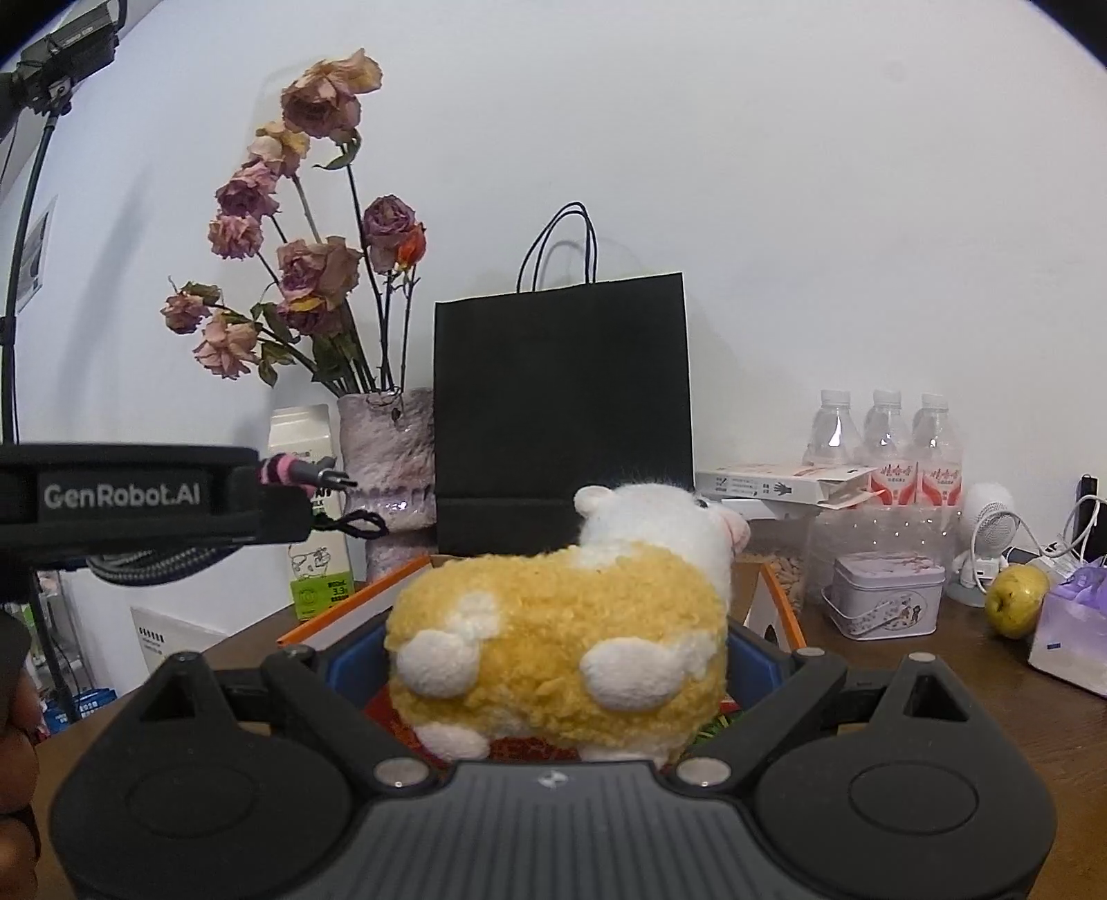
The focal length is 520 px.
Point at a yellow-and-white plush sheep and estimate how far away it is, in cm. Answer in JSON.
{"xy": [593, 648], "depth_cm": 10.3}
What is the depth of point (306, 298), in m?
0.404
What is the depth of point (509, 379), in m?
0.475
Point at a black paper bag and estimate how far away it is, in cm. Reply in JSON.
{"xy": [562, 388], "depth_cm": 46.1}
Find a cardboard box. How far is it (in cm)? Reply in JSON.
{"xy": [816, 485], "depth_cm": 37.8}
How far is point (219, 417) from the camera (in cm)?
72.3
